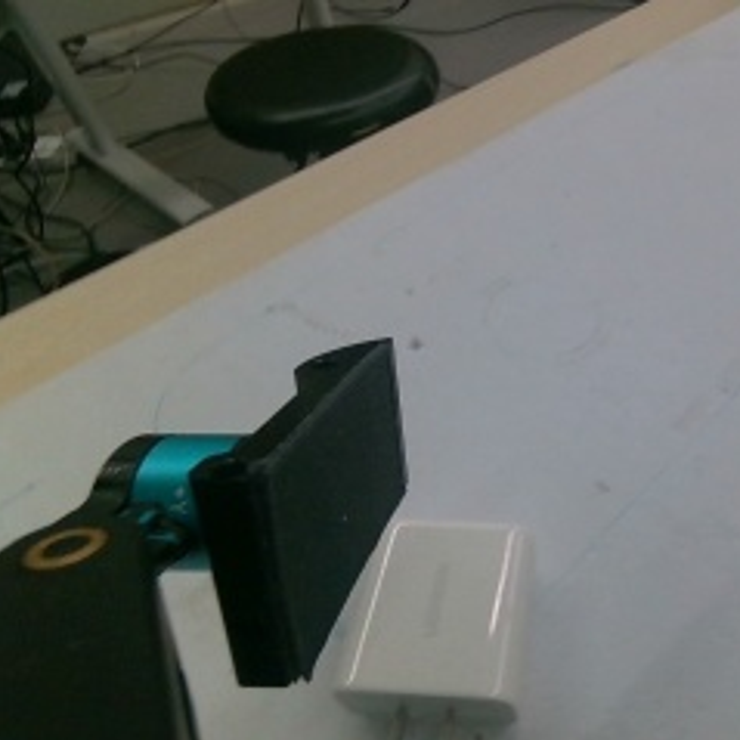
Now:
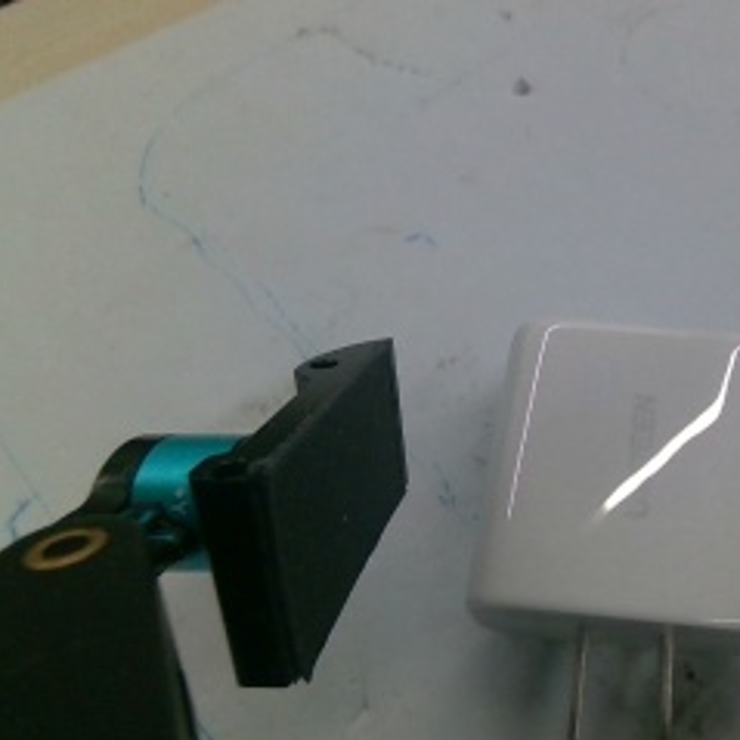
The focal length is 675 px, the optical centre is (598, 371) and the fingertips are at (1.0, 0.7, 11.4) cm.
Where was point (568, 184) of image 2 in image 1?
[439, 414]
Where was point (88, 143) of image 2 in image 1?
[119, 400]
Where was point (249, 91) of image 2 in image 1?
[231, 355]
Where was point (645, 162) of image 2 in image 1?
[492, 395]
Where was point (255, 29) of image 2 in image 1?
[238, 308]
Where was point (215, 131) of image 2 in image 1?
[206, 387]
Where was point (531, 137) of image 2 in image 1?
[417, 383]
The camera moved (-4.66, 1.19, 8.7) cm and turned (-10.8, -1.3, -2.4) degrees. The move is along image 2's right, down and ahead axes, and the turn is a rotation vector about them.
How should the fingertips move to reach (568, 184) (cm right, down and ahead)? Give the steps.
In image 1: (439, 414)
Lens distortion: small
Corrected for the turn = (439, 414) rotated by (10.8, 1.3, 2.4) degrees = (455, 280)
Disparity in x = 455 − 568 = -113 px
Pixels from centre = 455 − 598 = -143 px
Depth = (focal length × move right − pixels from centre × move ahead) ÷ disparity = (675 × (-4.66) − (-143) × 8.7) ÷ (-113) = (-3145.5 − (-1244.1)) ÷ (-113) = -1901.4 ÷ (-113) = 16.8 cm
Right of the camera = (x − centre x) × depth ÷ focal length = (568 − 598) × 16.8 ÷ 675 = -0.7 cm
Down from the camera = (y − centre y) × depth ÷ focal length = (184 − 371) × 16.8 ÷ 675 = -4.7 cm
From the fingertips = (right, down, depth) − fingertips = (-0.7, -4.7, 16.8) − (1.0, 0.7, 11.4) = (-1.7, -5.4, 5.4) cm
Would the fingertips close on that exact spot? no
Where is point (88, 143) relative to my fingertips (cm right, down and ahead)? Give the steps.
In image 1: (119, 400)
Lens distortion: small
Corrected for the turn = (119, 400) rotated by (10.8, 1.3, 2.4) degrees = (138, 253)
Disparity in y = 253 − 143 = 110 px
Pixels from centre = 253 − 371 = -118 px
Depth = (focal length × move down − pixels from centre × move ahead) ÷ disparity = (675 × 1.19 − (-118) × 8.7) ÷ 110 = (803.25 − (-1026.6)) ÷ 110 = 1829.85 ÷ 110 = 16.6 cm
Right of the camera ≈ -12.7 cm
Down from the camera ≈ -5.7 cm
From the fingertips = (right, down, depth) − fingertips = (-12.7, -5.7, 16.6) − (1.0, 0.7, 11.4) = (-13.7, -6.4, 5.2) cm
Would the fingertips close on that exact spot? no
